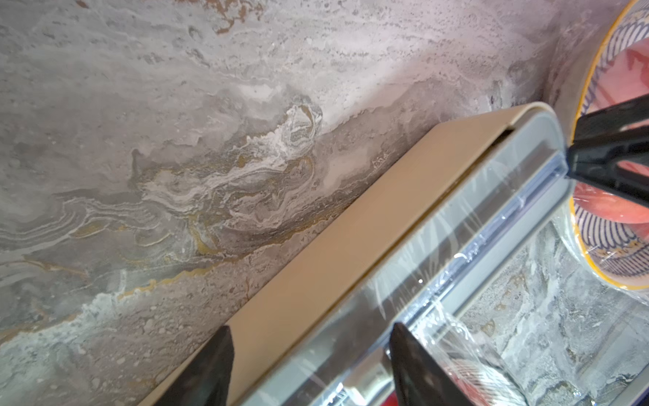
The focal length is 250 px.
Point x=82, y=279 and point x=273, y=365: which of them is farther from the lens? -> Point x=82, y=279.
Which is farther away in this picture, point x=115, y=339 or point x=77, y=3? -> Point x=115, y=339.
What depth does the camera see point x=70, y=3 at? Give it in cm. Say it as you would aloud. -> Ten centimetres.
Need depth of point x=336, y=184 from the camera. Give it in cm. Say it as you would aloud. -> Fifteen centimetres.
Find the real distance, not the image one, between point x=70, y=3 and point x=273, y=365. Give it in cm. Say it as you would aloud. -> Seventeen centimetres.
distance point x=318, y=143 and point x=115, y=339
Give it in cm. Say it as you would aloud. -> Fifteen centimetres.
